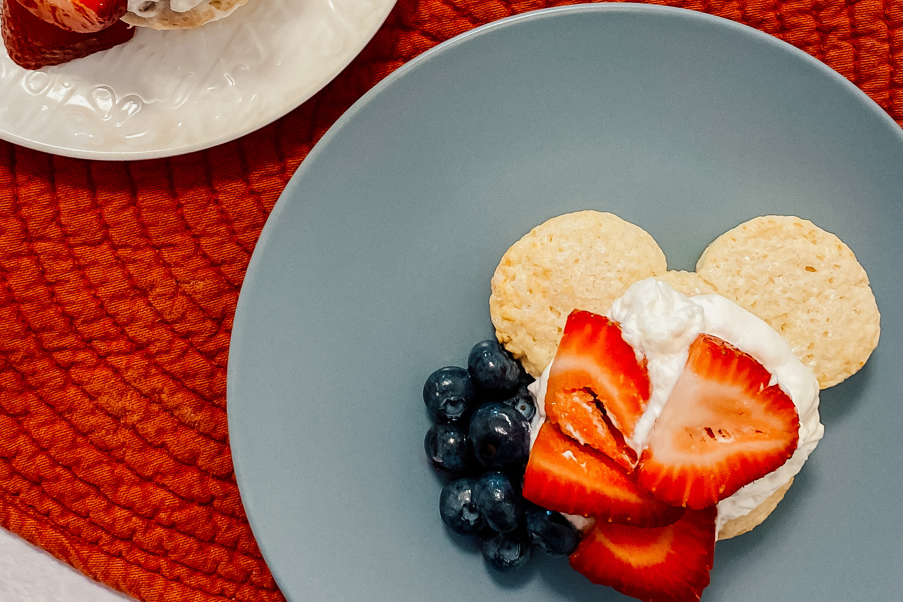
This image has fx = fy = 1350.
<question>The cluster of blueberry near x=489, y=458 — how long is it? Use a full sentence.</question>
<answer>Based on the photo, the length of the cluster of blueberry near x=489, y=458 is estimated at 5.8 centimetres.</answer>
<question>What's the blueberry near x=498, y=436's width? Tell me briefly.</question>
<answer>The width of the blueberry near x=498, y=436 is 1.5 centimetres.</answer>
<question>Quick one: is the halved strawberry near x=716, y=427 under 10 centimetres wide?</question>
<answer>yes</answer>
